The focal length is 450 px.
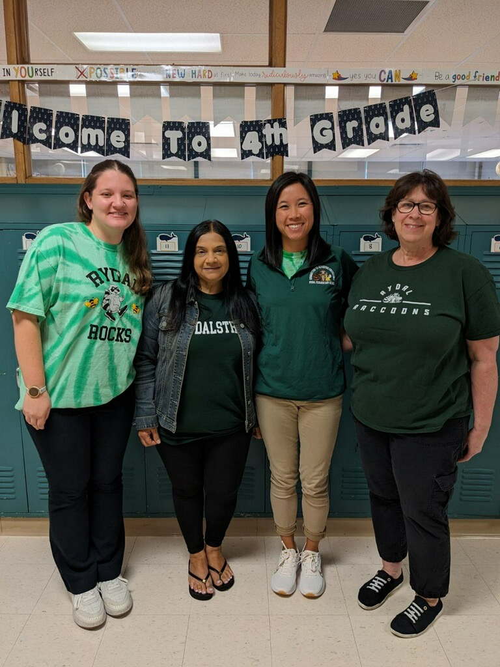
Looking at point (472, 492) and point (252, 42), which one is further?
point (252, 42)

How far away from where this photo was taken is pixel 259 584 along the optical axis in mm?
1996

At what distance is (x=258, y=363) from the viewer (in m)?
1.85

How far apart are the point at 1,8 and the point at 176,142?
1598mm

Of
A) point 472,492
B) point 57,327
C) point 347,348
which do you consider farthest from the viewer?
point 472,492

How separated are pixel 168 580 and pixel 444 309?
5.37ft

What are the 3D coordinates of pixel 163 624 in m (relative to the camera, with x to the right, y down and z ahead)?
(-0.34, 1.14, 1.77)

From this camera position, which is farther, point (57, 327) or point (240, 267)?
point (240, 267)

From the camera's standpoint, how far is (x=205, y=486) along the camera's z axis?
6.25 ft

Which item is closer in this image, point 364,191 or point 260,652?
point 260,652

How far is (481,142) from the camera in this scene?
344 cm

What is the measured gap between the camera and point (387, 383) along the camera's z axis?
1.60 m

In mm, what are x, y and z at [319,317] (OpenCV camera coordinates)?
(267, -61, 1748)

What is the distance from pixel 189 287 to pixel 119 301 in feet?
0.90

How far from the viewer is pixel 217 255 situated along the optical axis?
173 centimetres

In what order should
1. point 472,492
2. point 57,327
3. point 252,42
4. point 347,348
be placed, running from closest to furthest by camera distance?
point 57,327
point 347,348
point 472,492
point 252,42

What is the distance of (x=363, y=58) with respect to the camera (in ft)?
15.1

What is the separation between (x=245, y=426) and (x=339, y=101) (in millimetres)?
1703

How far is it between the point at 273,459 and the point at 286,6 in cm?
214

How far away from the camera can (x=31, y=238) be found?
2027 mm

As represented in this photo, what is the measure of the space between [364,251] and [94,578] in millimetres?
1790

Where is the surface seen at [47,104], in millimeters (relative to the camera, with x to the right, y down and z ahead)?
(-1022, -1153, 2287)

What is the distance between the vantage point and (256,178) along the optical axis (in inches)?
92.1
